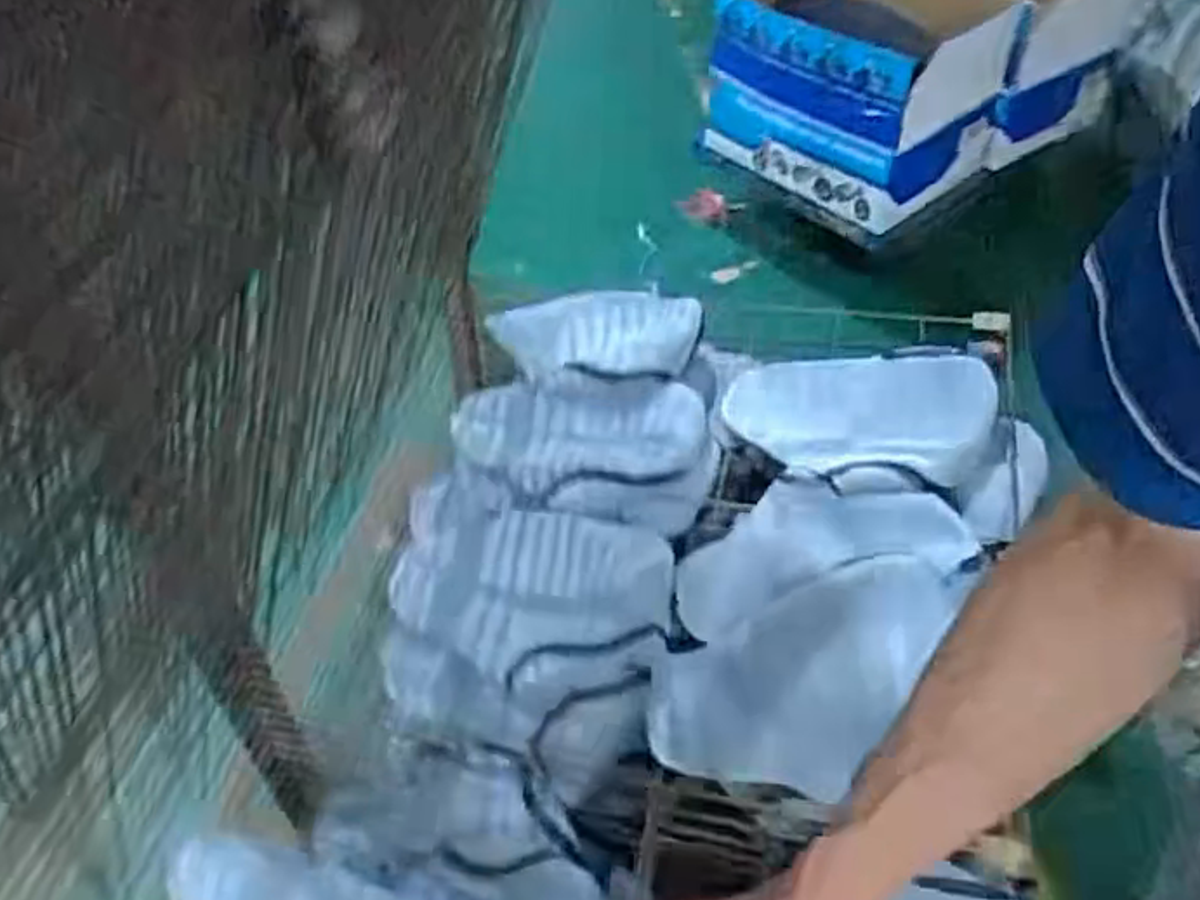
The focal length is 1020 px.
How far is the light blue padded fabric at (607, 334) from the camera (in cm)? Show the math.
Opposite edges: (487, 331), (703, 331)
Physical size: about 25.0 cm
Size in pixels = 703 - 487 = 216 px
Depth = focal length * physical size / size in pixels = 1020 * 25.0 / 216 = 118.1 cm
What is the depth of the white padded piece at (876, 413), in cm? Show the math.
Opposite edges: (717, 420), (999, 420)
Physical size: about 29.9 cm
Size in pixels = 999 - 717 = 282 px
Depth = focal length * physical size / size in pixels = 1020 * 29.9 / 282 = 108.1 cm
